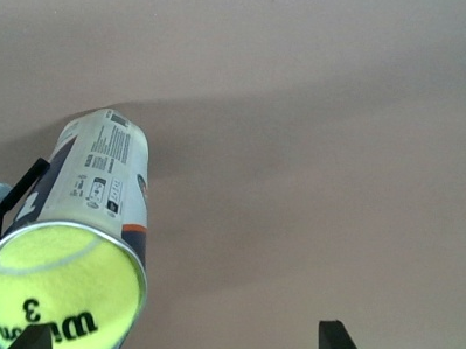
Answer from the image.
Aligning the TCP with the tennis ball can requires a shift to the left.
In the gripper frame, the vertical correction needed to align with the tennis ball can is one centimetre up.
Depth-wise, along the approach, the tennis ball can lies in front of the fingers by four centimetres.
